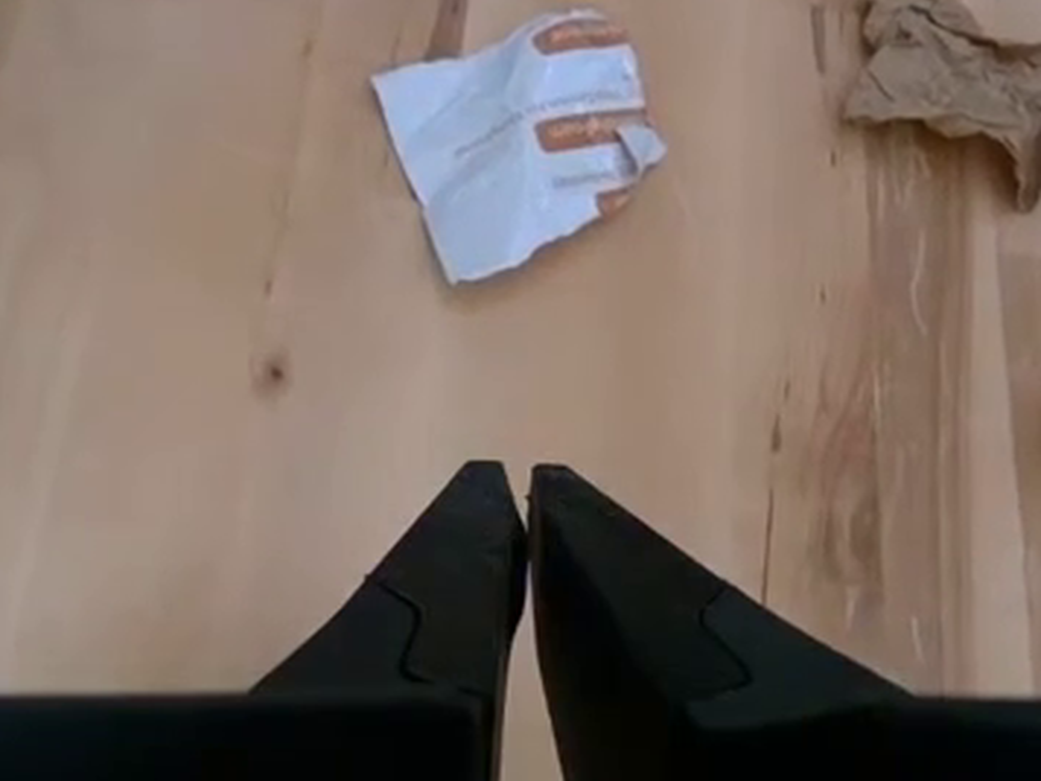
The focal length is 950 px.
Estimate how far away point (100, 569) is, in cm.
23.0
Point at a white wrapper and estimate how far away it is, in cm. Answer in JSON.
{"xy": [520, 141], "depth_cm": 26.9}
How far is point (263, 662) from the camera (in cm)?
22.9
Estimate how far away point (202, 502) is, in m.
0.239
